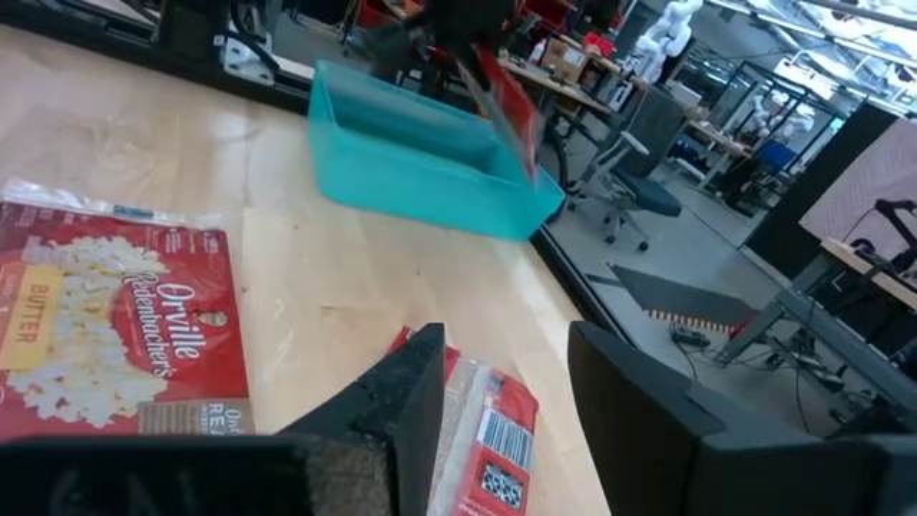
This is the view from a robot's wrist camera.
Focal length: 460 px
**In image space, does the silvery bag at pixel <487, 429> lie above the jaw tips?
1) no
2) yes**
1) no

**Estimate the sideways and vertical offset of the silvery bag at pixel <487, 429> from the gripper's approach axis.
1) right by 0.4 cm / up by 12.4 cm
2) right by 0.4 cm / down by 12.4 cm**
2) right by 0.4 cm / down by 12.4 cm

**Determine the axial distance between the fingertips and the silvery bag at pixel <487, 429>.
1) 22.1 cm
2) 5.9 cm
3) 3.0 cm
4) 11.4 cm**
4) 11.4 cm

